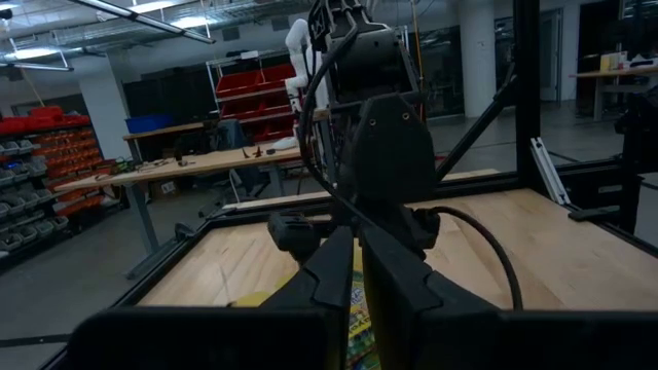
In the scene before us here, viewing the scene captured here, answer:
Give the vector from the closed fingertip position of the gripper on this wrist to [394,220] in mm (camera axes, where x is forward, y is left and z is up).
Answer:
(164, -42, -7)

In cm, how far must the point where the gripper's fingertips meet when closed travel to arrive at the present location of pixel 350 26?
23.6

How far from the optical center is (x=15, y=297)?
8.992 ft

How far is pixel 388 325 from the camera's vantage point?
79 millimetres

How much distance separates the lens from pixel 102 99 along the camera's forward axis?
5.213m

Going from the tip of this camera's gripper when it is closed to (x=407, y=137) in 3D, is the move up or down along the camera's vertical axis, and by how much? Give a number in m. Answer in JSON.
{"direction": "up", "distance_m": 0.055}

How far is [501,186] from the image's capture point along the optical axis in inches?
29.18

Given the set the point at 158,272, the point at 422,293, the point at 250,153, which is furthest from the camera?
the point at 250,153

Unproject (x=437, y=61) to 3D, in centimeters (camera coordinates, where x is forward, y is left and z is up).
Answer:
(507.2, -162.5, 194.4)

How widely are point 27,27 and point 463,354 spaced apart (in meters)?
6.633

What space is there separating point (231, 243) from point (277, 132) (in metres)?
3.455

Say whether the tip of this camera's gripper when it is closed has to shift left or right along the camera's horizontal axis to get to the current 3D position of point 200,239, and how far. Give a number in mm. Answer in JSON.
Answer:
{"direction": "left", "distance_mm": 312}

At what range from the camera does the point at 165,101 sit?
512.4 cm

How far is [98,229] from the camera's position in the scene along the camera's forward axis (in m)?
4.141

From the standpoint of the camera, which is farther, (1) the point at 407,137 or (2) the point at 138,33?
(2) the point at 138,33

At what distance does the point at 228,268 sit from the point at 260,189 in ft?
9.723

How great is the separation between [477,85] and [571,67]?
1.534 m

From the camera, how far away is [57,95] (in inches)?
204.74

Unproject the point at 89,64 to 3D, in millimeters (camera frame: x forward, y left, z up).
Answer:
(5137, 3766, 1934)

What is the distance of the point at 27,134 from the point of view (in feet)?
13.280

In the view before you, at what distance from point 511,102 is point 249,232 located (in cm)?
63.4

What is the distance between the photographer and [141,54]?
523.5 cm

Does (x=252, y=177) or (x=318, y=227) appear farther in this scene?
(x=252, y=177)

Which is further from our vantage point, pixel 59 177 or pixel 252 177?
pixel 59 177

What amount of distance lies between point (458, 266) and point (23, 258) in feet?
15.751

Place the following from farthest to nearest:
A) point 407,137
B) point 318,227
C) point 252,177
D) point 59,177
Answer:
point 59,177 → point 252,177 → point 318,227 → point 407,137

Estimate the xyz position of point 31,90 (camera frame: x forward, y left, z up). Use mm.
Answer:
(5084, 4629, 1500)
